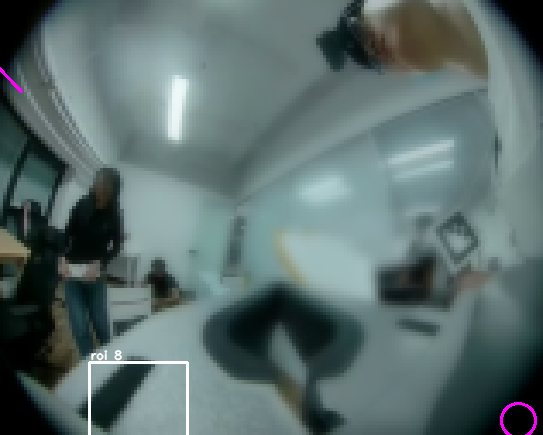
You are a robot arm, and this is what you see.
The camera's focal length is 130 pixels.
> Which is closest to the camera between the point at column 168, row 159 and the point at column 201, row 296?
point at column 201, row 296
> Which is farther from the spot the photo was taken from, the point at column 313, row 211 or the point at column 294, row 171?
point at column 294, row 171
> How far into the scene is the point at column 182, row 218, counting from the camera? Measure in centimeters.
252
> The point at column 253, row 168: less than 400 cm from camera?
yes
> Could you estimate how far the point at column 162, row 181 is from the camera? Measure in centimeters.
236
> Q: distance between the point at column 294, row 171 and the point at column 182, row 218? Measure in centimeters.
242
